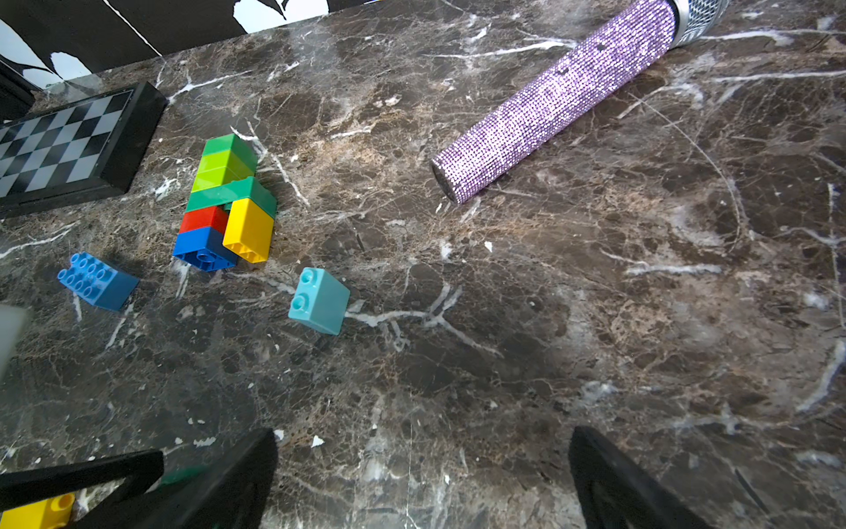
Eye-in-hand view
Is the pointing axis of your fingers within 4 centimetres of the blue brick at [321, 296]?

no

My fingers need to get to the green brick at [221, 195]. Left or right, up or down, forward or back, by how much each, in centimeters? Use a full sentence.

To touch the green brick at [221, 195], the robot must shift its gripper 16.7 centimetres to the left, 3.0 centimetres up and 18.6 centimetres forward.

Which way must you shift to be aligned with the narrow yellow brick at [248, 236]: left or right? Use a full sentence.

For alignment with the narrow yellow brick at [248, 236], the direction of travel is left.

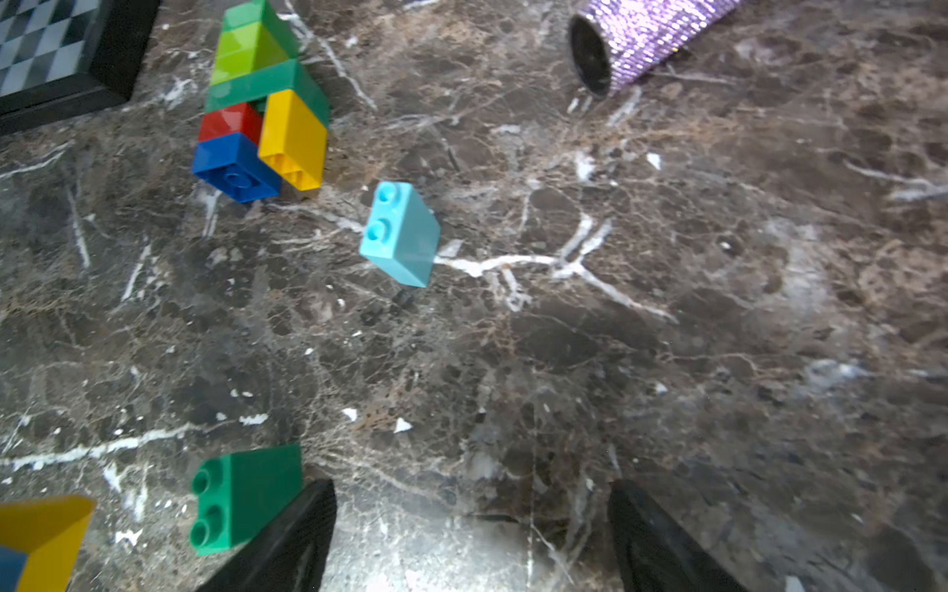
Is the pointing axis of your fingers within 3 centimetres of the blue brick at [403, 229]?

no

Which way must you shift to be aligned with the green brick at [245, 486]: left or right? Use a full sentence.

For alignment with the green brick at [245, 486], the direction of travel is left.

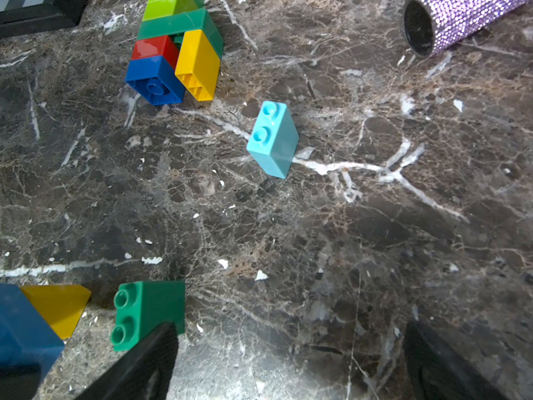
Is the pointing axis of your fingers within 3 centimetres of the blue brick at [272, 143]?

no

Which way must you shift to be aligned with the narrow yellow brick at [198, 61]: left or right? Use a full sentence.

For alignment with the narrow yellow brick at [198, 61], the direction of travel is left.

